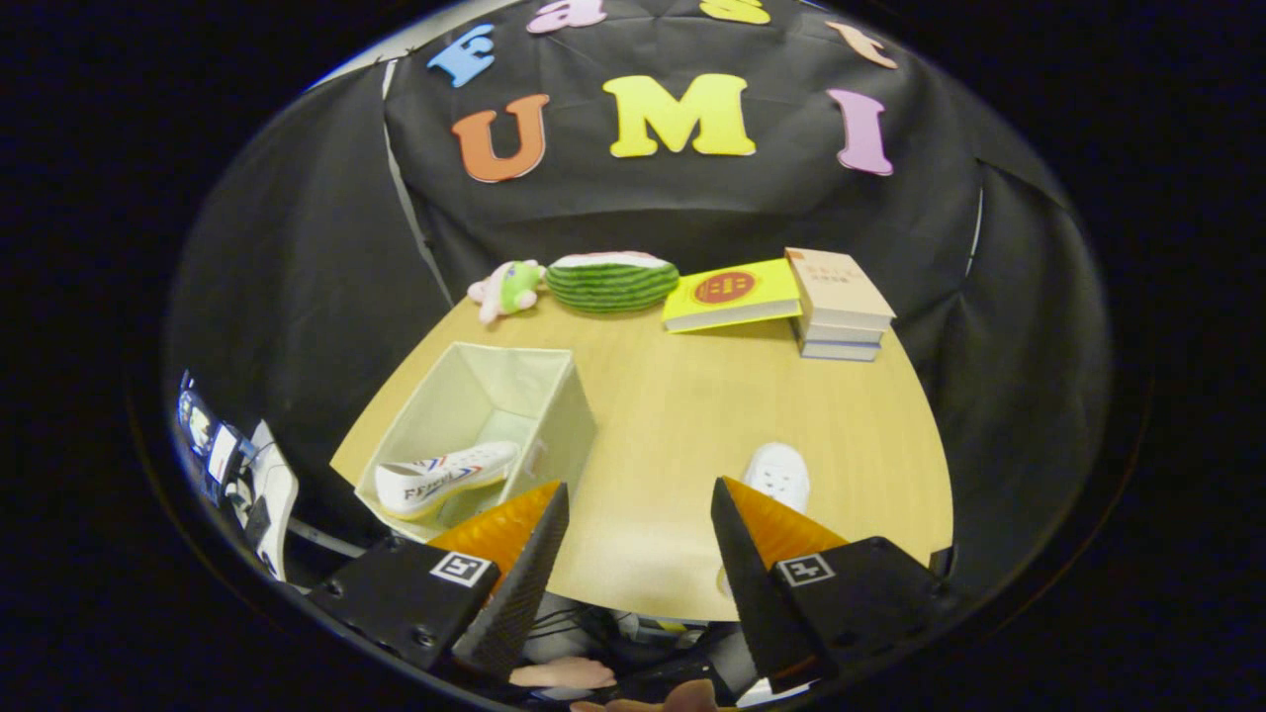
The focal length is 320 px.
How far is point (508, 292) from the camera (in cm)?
69.9
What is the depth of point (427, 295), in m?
0.994
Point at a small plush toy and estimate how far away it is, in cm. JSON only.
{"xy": [506, 289], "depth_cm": 69.6}
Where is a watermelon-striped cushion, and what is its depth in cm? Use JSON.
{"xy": [611, 281], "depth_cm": 62.7}
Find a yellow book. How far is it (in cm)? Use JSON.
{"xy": [730, 295], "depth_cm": 60.0}
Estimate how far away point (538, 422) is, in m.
0.300
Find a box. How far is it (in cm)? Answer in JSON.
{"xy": [554, 396], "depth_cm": 33.0}
